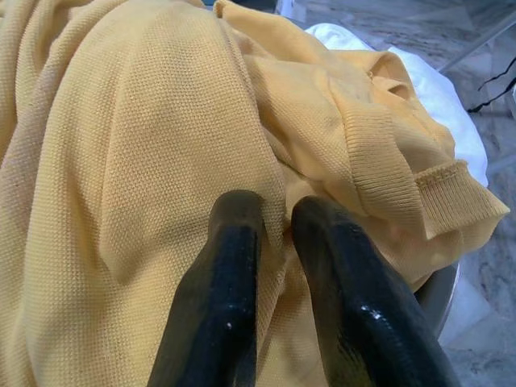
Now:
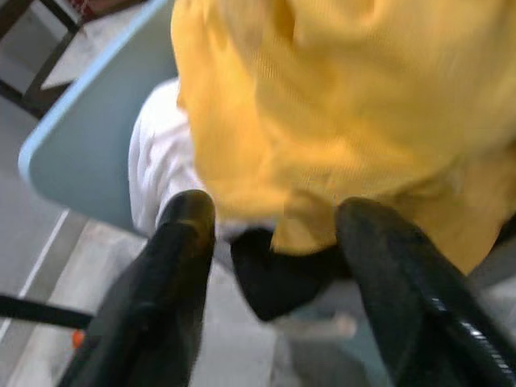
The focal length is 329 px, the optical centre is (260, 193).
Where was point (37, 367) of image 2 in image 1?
out of view
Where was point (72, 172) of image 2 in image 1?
out of view
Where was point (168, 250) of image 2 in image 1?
on the gripper
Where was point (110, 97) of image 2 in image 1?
out of view
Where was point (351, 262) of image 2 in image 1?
on the gripper
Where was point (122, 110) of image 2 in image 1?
out of view
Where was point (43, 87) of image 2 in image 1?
out of view
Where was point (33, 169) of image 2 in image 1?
out of view
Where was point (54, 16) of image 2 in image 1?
out of view
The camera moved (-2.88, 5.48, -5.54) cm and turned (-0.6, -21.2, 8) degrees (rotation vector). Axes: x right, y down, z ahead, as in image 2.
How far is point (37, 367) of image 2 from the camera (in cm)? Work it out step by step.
Same point in image 1: out of view, so can't triangulate
Depth ≈ 93.7 cm
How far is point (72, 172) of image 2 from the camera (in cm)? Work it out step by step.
Same point in image 1: out of view, so can't triangulate
Depth ≈ 31.8 cm
